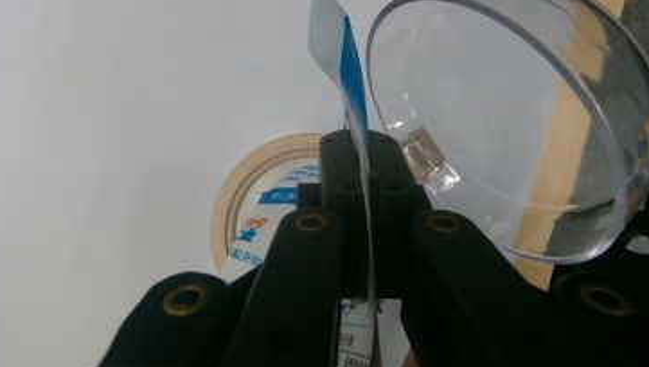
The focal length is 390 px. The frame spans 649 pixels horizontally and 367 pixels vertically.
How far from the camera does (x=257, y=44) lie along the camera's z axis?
24.9cm

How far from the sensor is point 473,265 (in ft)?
0.216

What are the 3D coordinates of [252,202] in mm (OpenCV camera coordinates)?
(-29, 7, 157)

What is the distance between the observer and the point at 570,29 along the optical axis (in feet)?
0.223

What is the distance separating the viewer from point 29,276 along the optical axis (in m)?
0.247

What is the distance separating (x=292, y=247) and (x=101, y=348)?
0.238 metres

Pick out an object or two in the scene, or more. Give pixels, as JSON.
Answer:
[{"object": "clear dish", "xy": [525, 128]}]

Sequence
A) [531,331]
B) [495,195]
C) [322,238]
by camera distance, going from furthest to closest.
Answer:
[495,195] > [322,238] > [531,331]

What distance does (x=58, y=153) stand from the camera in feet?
0.814

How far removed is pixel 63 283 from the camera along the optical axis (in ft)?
0.810

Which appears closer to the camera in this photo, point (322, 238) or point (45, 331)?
point (322, 238)

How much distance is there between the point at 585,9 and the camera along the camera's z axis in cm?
7.1

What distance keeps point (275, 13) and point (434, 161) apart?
167 mm

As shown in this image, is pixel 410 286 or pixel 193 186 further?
pixel 193 186

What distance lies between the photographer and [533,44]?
6.7 centimetres

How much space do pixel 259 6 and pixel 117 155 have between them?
132 millimetres

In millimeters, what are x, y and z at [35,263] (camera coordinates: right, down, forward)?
(-182, 50, 247)
